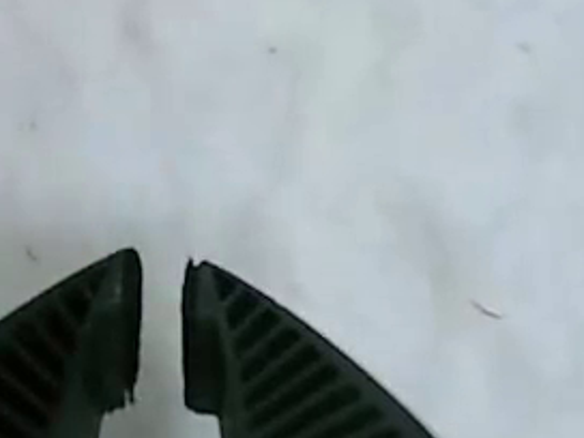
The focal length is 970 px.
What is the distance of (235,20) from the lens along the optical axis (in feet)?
0.535

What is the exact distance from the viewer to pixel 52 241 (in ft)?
0.518

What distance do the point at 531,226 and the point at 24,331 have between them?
8.6 cm

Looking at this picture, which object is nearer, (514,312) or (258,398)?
(258,398)

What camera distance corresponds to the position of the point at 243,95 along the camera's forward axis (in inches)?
6.39

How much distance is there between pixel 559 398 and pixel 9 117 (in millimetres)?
100

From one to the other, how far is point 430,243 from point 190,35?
53 mm

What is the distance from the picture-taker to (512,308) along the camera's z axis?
0.163 m

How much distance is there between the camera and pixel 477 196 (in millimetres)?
164

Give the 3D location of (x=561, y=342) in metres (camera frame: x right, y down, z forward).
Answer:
(0.042, 0.019, 0.164)

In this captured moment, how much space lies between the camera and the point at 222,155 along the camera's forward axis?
16.1 centimetres

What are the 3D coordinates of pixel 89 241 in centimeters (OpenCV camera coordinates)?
(-3.3, 0.4, 15.8)

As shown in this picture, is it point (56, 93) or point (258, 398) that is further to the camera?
point (56, 93)

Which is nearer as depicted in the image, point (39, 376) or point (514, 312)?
point (39, 376)

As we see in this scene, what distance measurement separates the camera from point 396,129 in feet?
0.537

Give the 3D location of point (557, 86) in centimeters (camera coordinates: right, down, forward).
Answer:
(4.3, -2.2, 16.6)

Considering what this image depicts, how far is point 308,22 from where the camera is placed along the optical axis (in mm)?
164

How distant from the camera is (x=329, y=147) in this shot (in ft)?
0.534

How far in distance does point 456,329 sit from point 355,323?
0.053 ft

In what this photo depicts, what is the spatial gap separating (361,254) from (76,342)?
0.192ft
